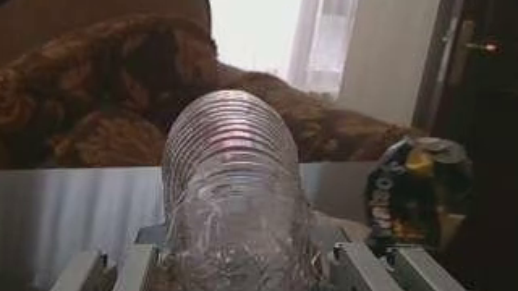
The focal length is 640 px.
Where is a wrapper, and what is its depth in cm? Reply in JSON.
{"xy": [418, 188], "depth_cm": 55.0}
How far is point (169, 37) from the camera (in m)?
1.75
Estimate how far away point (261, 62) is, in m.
3.03
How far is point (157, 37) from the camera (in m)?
1.73
